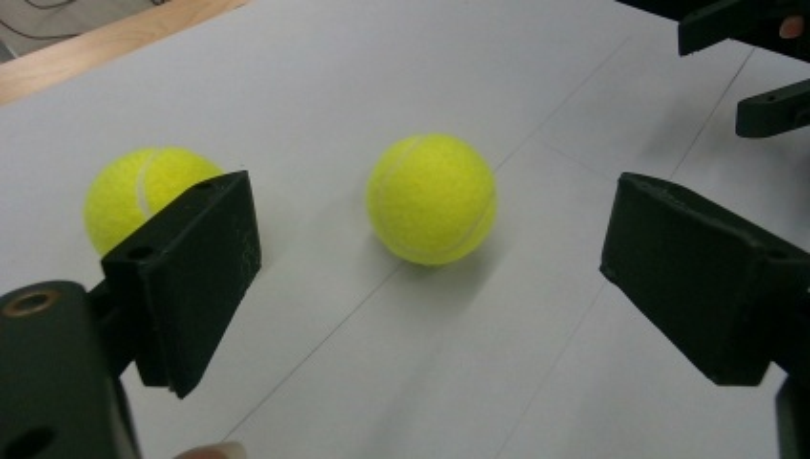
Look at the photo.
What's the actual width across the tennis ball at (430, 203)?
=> 62 millimeters
